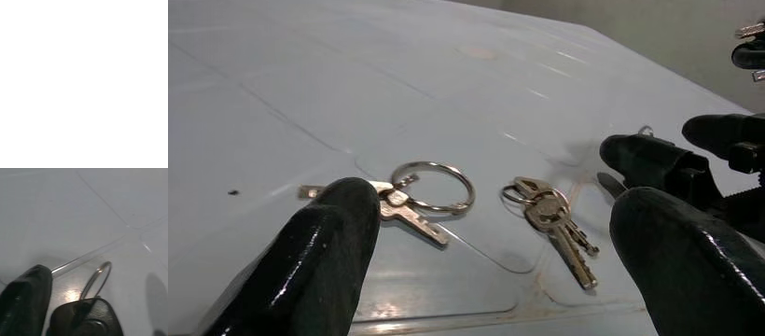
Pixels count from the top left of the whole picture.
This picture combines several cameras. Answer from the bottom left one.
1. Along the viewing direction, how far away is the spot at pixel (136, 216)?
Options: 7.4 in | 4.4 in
7.4 in
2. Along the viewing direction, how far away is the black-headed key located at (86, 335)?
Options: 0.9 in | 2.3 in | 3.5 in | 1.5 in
3.5 in
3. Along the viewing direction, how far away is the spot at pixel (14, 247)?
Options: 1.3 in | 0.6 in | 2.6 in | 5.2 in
5.2 in
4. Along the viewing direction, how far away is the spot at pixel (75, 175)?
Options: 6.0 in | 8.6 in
8.6 in
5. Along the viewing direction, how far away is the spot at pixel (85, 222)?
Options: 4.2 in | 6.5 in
6.5 in
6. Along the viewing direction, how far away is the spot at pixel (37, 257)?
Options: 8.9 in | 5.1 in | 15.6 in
5.1 in
